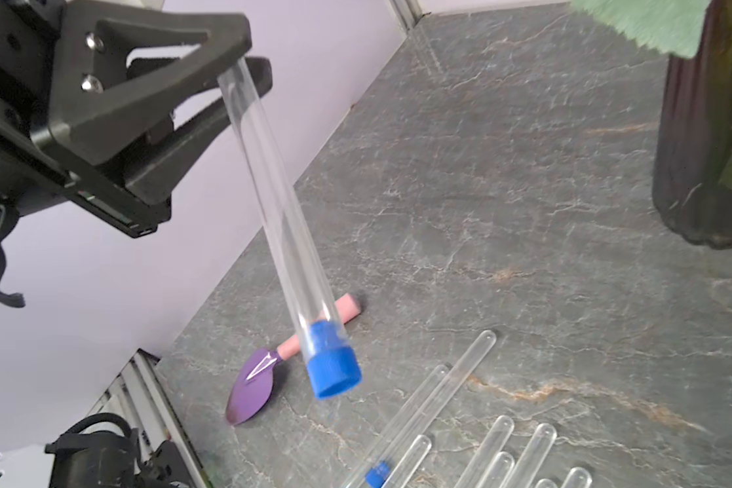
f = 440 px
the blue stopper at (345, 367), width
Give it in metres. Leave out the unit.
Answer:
0.013
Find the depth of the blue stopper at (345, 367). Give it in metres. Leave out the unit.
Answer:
0.117
